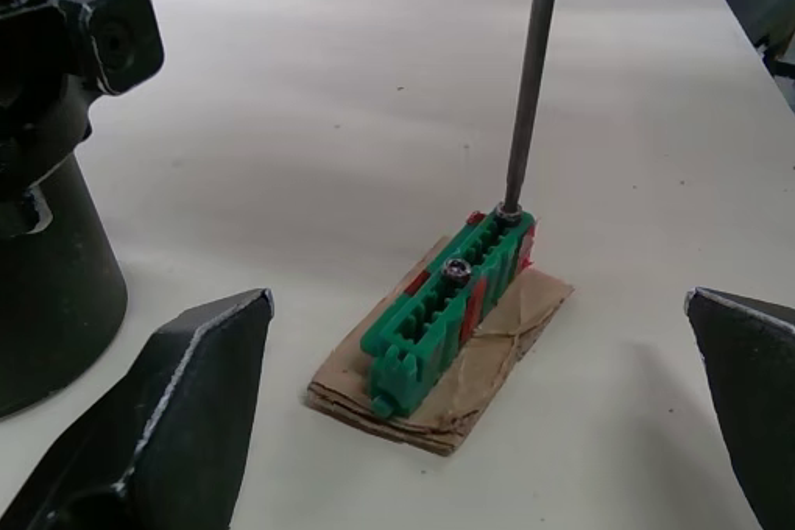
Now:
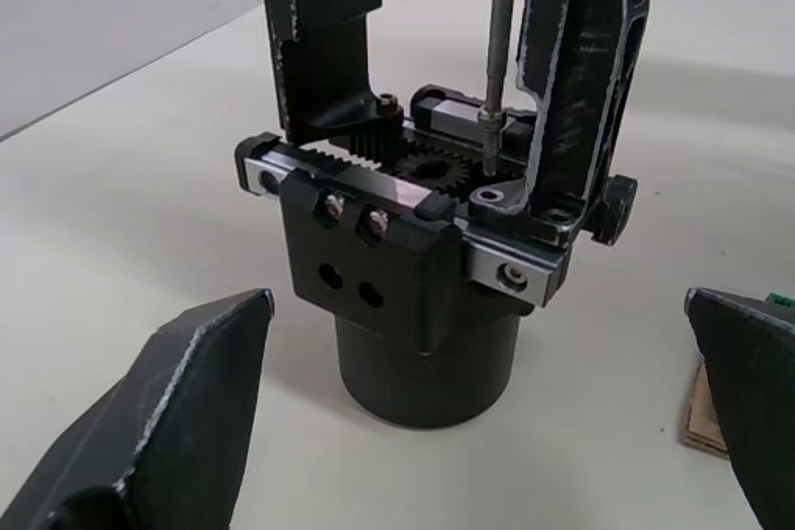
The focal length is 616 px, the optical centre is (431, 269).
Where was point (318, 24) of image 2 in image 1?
out of view
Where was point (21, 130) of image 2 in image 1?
out of view
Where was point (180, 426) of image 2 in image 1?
on the gripper
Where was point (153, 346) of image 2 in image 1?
on the gripper
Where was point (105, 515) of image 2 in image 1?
on the gripper
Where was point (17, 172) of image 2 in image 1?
out of view
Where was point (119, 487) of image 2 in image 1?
on the gripper
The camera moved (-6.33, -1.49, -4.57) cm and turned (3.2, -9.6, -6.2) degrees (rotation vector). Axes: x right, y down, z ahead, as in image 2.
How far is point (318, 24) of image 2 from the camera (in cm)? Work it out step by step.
Same point in image 1: out of view, so can't triangulate
Depth ≈ 11.9 cm
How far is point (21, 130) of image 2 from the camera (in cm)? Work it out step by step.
Same point in image 1: out of view, so can't triangulate
Depth ≈ 28.0 cm
